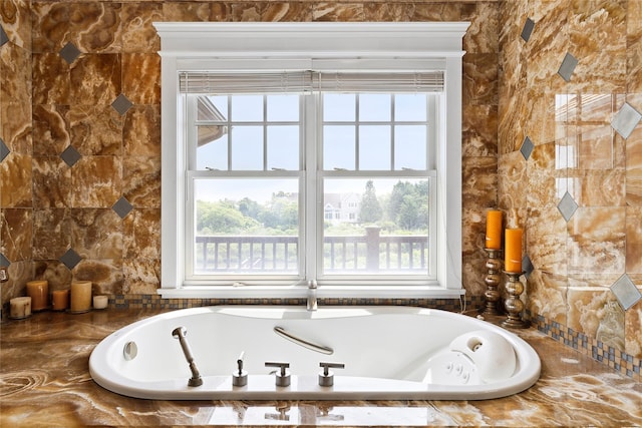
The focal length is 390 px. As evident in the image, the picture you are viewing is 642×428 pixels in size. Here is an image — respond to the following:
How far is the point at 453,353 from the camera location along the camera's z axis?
1.84 m

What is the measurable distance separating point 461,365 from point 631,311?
0.70m

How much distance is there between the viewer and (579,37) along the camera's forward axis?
5.24 ft

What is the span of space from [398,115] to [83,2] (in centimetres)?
191

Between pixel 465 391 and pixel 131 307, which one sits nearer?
pixel 465 391

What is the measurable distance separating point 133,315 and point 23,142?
1140 mm

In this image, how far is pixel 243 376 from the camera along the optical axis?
1208 mm

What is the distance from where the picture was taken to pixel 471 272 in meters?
2.23

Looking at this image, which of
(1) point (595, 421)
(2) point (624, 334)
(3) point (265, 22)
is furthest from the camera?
(3) point (265, 22)

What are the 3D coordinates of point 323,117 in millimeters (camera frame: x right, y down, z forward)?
(15, -575, 2314)

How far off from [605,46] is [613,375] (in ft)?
3.94

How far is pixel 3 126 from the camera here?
2029 millimetres

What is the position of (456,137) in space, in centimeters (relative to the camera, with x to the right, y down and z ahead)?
(77, -43, 220)

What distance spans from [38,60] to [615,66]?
2812mm

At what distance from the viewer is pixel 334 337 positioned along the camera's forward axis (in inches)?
80.4

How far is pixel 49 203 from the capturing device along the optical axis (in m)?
2.21

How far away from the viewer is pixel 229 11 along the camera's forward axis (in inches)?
85.7

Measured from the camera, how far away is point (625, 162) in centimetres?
137

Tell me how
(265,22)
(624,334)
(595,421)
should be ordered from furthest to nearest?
(265,22) → (624,334) → (595,421)

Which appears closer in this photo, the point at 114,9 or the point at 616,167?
the point at 616,167

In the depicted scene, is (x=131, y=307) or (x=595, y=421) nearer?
(x=595, y=421)

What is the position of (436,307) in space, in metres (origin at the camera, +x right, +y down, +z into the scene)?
(0.66, 0.53, 2.20)

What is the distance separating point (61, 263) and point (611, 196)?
271cm
